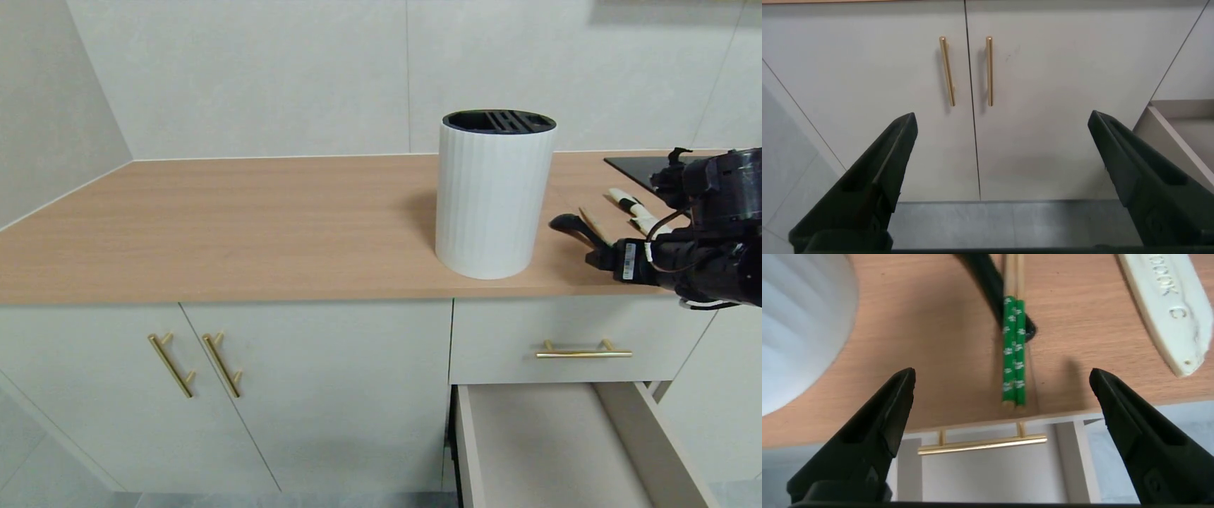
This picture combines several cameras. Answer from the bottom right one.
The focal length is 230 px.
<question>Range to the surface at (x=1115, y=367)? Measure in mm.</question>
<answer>It's roughly 151 millimetres from the lens.</answer>
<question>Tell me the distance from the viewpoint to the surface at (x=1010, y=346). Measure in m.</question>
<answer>The surface at (x=1010, y=346) sits about 0.15 metres away.</answer>
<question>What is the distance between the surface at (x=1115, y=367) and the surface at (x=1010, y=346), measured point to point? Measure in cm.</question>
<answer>Roughly 7 centimetres in a straight line.</answer>
